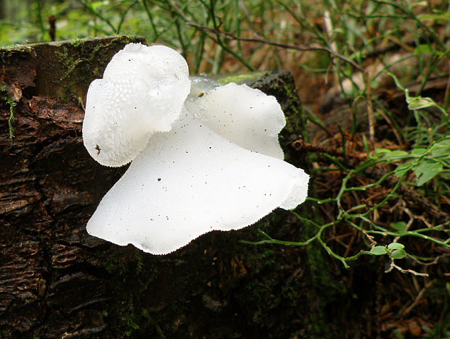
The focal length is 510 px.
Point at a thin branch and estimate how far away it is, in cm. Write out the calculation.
Location: (274, 43)
Edge pixels: (186, 23), (363, 69)
Size in the image = √((363 - 186)² + (69 - 23)²) = 183 px
True size ≈ 6.4 cm
Depth = focal length · true size / size in the image = 510 · 6.4 / 183 = 17.8 cm
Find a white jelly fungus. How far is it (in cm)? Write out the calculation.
Location: (183, 152)
Edge pixels: (87, 100), (287, 208)
Size in the image = √((287 - 87)² + (208 - 100)²) = 227 px
True size ≈ 5.0 cm
Depth = focal length · true size / size in the image = 510 · 5.0 / 227 = 11.2 cm
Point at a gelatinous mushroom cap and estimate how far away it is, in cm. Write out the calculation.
Location: (133, 101)
Edge pixels: (93, 156), (171, 49)
Size in the image = √((171 - 93)² + (156 - 49)²) = 132 px
True size ≈ 2.9 cm
Depth = focal length · true size / size in the image = 510 · 2.9 / 132 = 11.2 cm
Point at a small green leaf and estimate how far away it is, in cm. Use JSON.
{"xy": [427, 172], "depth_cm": 13.9}
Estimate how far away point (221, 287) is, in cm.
13.9
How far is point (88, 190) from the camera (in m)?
0.126
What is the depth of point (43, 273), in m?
0.122
